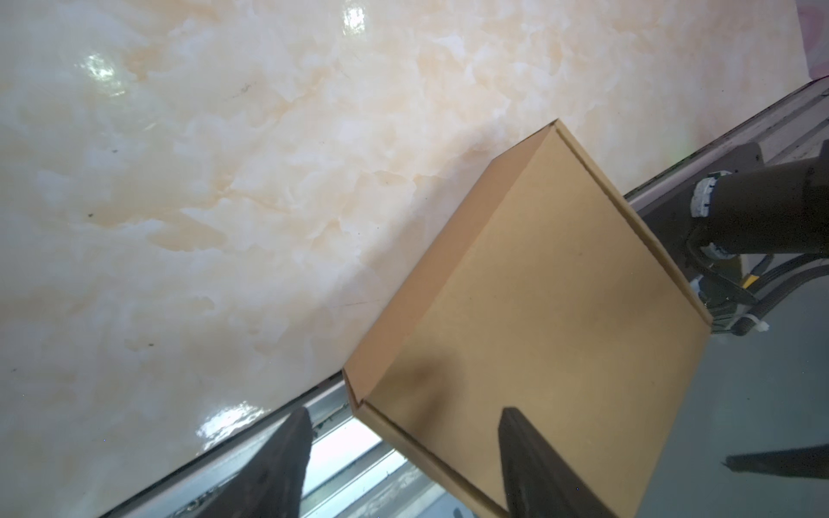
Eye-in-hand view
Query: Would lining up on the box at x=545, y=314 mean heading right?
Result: Yes.
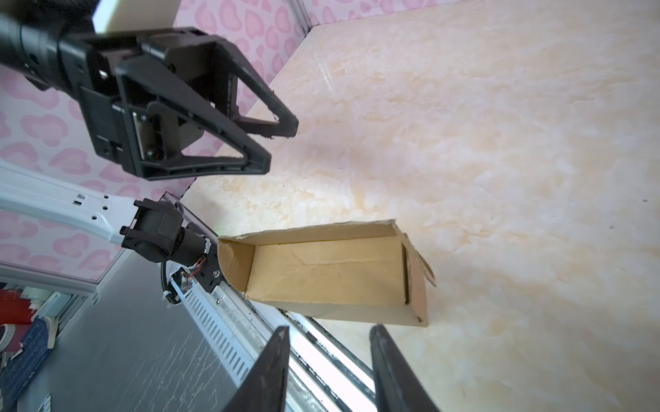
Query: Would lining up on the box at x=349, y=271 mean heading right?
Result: Yes.
